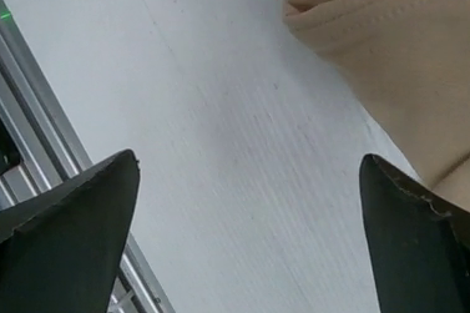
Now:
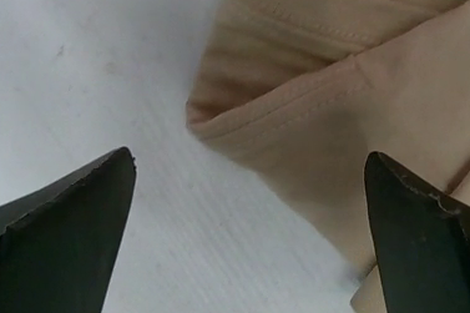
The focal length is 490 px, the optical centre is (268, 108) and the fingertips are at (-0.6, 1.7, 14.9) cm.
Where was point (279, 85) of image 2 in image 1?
out of view
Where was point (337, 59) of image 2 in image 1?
out of view
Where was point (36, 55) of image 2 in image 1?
out of view
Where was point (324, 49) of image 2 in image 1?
out of view
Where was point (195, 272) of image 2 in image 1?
[268, 171]
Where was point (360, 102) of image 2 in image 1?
[451, 7]
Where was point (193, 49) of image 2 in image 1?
out of view
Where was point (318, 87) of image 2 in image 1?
out of view
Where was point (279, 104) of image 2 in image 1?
[369, 2]
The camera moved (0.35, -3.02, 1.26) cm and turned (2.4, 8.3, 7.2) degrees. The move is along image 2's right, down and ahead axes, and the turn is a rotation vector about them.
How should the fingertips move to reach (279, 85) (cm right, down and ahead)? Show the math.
Match in image 1: out of view, so can't triangulate
Estimated depth ~ 16.3 cm
Right of the camera = (x - centre x) * depth / focal length = (279 - 268) * 16.3 / 490 = 0.4 cm
Down from the camera = (y - centre y) * depth / focal length = (85 - 108) * 16.3 / 490 = -0.8 cm
Offset = (right, down, depth) - fingertips = (0.4, -0.8, 16.3) - (-0.6, 1.7, 14.9) = (1.0, -2.5, 1.4) cm
Between the fingers? no
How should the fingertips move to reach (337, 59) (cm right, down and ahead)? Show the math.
Match in image 1: out of view, so can't triangulate
Estimated depth ~ 15.8 cm
Right of the camera = (x - centre x) * depth / focal length = (337 - 268) * 15.8 / 490 = 2.2 cm
Down from the camera = (y - centre y) * depth / focal length = (59 - 108) * 15.8 / 490 = -1.6 cm
Offset = (right, down, depth) - fingertips = (2.2, -1.6, 15.8) - (-0.6, 1.7, 14.9) = (2.8, -3.3, 0.9) cm
Between the fingers? no
